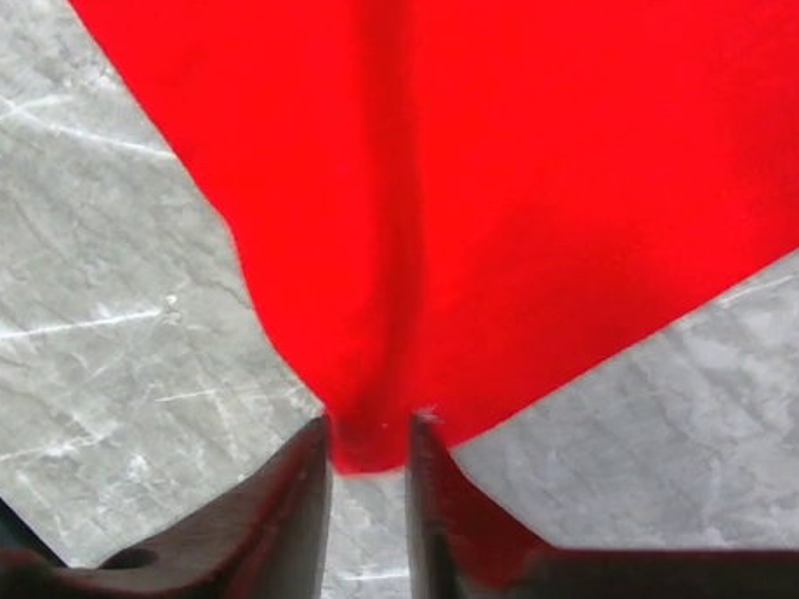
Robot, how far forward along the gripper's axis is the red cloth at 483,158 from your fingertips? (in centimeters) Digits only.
4.5
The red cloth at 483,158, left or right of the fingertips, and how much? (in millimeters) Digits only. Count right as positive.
25
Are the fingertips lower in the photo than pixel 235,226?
yes
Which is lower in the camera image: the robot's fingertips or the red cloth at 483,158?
the robot's fingertips
